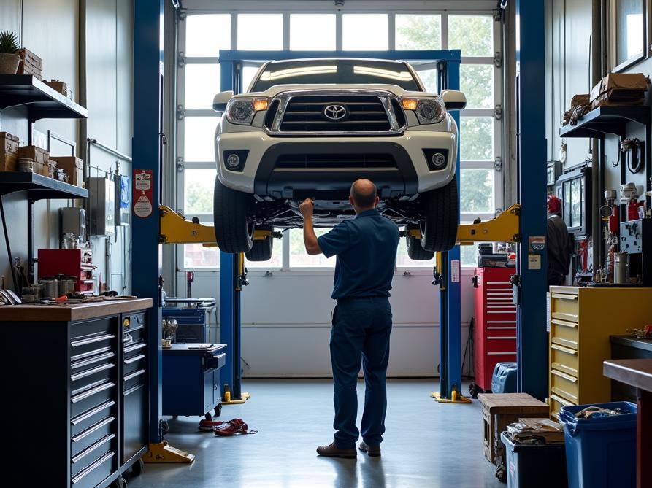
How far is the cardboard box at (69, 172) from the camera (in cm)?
561.7
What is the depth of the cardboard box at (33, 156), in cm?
477.7
